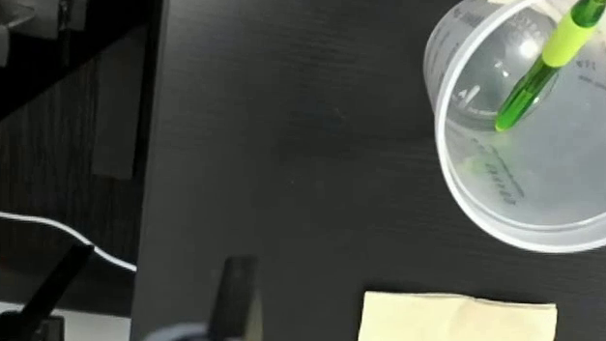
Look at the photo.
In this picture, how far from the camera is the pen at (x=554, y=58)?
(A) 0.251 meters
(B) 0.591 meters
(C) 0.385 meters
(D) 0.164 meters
A
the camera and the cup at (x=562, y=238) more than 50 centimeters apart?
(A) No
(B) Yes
A
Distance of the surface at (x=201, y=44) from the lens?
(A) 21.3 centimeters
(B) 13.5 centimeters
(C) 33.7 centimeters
C
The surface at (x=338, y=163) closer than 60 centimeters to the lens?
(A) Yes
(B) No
A
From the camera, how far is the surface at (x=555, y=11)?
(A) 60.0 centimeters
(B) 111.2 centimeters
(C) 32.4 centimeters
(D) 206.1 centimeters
C
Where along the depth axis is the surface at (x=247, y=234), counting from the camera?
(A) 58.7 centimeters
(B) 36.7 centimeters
B
